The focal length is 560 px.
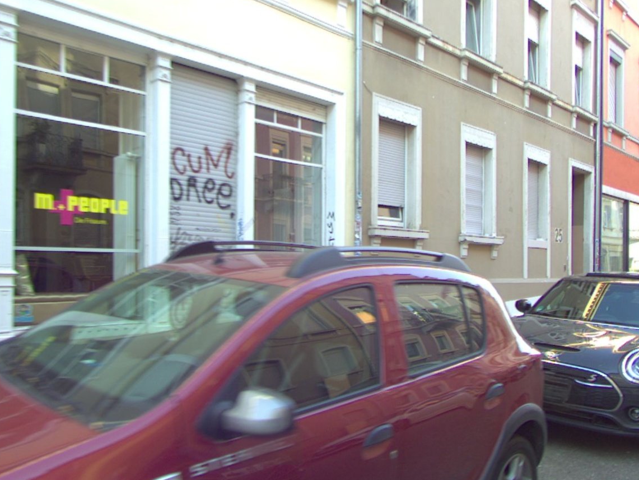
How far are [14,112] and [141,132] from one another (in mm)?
1461

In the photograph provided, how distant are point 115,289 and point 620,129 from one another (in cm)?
1707

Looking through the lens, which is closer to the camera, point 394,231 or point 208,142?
point 208,142

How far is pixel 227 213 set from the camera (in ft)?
22.5

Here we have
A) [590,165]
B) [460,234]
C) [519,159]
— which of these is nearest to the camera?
[460,234]

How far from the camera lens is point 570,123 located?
1410 centimetres

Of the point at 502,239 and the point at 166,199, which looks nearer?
the point at 166,199

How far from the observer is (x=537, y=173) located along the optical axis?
43.3 feet

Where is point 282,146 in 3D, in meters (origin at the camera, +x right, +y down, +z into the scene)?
(-0.63, -1.48, 9.22)

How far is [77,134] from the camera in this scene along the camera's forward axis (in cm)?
865

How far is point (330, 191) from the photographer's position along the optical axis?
26.9 ft

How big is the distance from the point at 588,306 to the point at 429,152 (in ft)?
11.8

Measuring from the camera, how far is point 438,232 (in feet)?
32.5

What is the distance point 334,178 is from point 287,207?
1.10 m

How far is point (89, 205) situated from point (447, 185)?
21.4 feet

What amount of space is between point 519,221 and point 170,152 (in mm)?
8361

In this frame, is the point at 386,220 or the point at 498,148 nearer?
the point at 386,220

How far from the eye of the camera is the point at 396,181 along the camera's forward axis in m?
9.37

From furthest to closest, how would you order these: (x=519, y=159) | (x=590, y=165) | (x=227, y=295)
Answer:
(x=590, y=165) → (x=519, y=159) → (x=227, y=295)

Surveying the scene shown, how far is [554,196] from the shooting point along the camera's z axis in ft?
43.8

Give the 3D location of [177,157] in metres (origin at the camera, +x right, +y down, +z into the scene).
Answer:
(-1.65, -0.91, 6.33)

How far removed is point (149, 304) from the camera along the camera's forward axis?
2265 mm

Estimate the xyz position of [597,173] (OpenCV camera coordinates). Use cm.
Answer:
(704, -161, 1526)
